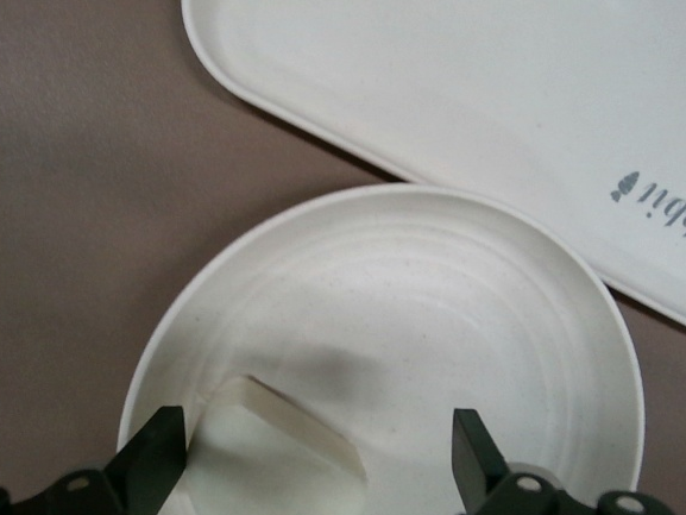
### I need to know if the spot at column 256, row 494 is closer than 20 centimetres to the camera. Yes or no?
yes

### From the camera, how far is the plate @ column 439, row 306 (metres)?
0.188 metres

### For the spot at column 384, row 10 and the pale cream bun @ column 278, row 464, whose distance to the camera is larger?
the spot at column 384, row 10

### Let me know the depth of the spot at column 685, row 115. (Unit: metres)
0.204 metres

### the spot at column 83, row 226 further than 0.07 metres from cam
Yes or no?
yes

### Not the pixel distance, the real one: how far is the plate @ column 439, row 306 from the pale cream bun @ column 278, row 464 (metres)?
0.086 metres

